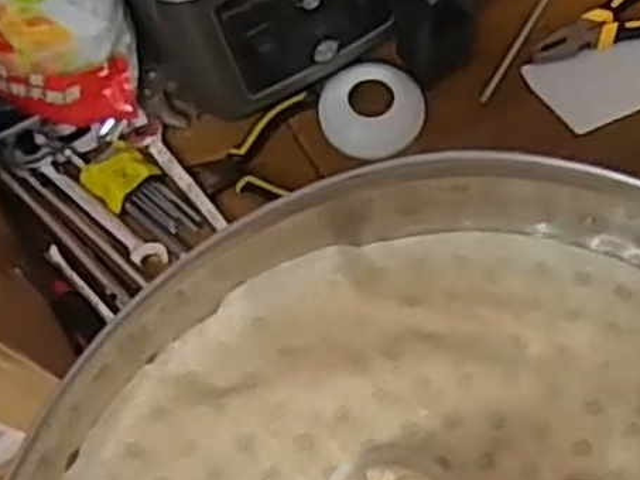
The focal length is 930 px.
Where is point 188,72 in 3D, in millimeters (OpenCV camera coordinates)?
(-106, -137, 778)

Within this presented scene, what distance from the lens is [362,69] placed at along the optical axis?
2.721 feet

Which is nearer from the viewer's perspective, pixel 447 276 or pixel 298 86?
pixel 447 276

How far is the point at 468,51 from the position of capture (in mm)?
843

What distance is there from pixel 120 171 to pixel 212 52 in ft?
0.460

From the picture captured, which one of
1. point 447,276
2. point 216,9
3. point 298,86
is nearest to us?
point 447,276

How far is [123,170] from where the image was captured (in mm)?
819

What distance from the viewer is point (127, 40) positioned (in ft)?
2.559

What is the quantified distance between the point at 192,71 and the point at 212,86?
23 mm

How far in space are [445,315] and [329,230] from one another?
3.59 inches

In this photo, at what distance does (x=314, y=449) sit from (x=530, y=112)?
1.381ft

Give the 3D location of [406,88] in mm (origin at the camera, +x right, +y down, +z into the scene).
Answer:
(77, -134, 819)

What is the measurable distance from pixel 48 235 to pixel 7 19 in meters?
0.185

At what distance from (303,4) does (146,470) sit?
0.380m

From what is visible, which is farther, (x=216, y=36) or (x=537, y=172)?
(x=216, y=36)

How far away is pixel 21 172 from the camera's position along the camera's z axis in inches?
32.80

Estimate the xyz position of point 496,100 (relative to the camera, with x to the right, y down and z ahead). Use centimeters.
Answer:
(16.1, -12.6, 83.5)

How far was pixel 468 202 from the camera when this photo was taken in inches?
23.72

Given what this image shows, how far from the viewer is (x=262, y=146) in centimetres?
83.5

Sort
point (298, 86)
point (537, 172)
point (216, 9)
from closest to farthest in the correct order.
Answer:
point (537, 172), point (216, 9), point (298, 86)

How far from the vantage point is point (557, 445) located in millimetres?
537

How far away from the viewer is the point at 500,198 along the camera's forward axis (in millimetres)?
603

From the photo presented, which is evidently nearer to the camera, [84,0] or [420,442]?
[420,442]
